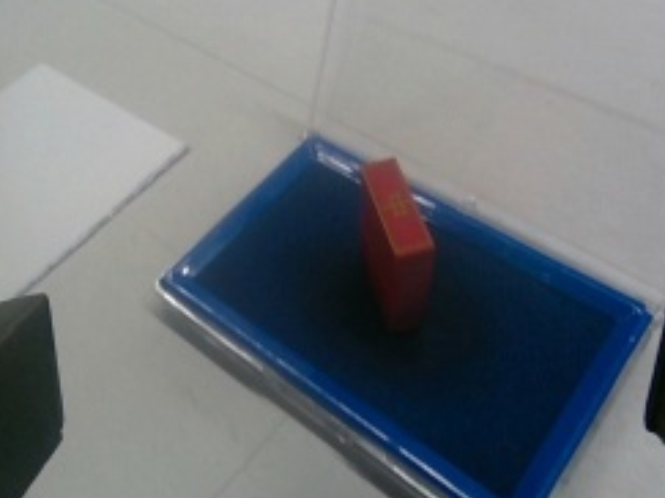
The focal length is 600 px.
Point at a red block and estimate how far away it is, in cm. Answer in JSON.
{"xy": [398, 244], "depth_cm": 14.7}
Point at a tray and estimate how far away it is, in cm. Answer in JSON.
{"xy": [540, 362], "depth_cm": 17.1}
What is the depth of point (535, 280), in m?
0.186
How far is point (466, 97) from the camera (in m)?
0.206
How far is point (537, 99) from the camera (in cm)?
19.1
